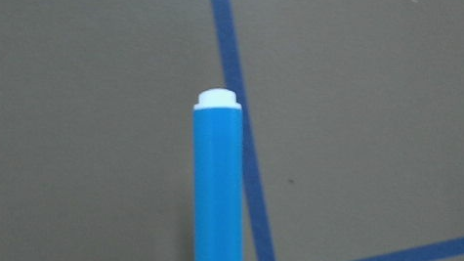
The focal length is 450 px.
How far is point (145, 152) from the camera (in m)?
0.250
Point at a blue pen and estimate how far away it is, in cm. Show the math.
Location: (217, 114)
Endpoints: (196, 241), (242, 241)
Apparent size = 242 − 196 = 46 px
Actual size ≈ 1.6 cm
Distance = focal length × actual size / apparent size = 450 × 1.6 / 46 = 15.7 cm
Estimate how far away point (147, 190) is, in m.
0.252
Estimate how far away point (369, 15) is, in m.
0.246
